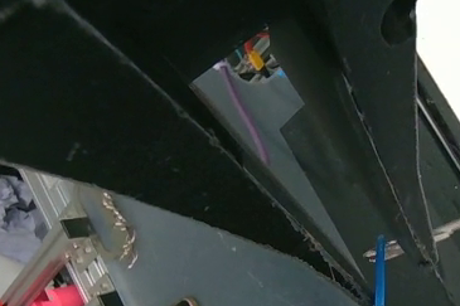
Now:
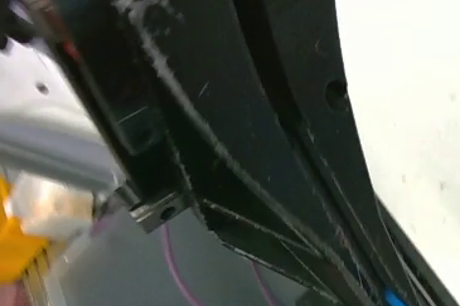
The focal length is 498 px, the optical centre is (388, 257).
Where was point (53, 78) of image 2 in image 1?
out of view
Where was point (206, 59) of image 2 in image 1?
moved
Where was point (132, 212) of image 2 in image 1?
moved
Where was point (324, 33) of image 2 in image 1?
moved
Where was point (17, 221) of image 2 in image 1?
out of view
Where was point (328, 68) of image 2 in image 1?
moved
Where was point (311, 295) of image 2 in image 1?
[299, 121]
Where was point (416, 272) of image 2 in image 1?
[425, 101]
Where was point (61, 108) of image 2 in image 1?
out of view
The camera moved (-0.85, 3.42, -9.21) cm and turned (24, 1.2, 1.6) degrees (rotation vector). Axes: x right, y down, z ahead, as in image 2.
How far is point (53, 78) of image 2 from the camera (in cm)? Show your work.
In image 1: out of view, so can't triangulate
Depth ~ 40.2 cm
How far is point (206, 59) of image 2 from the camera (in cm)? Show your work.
In image 1: it moved, so can't triangulate
Depth ~ 11.1 cm
